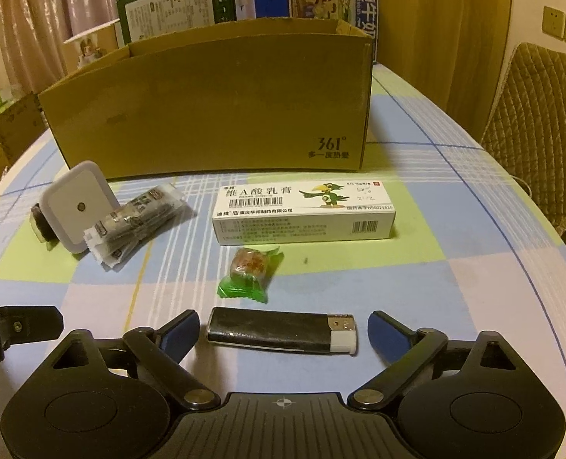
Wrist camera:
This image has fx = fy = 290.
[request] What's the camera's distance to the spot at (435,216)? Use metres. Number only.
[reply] 0.222
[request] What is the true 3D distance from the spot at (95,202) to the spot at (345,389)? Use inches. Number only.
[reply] 9.3
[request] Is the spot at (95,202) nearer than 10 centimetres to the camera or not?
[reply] no
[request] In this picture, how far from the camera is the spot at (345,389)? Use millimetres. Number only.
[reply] 130
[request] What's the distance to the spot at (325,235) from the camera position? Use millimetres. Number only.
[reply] 202
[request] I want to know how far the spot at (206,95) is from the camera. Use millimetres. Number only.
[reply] 218
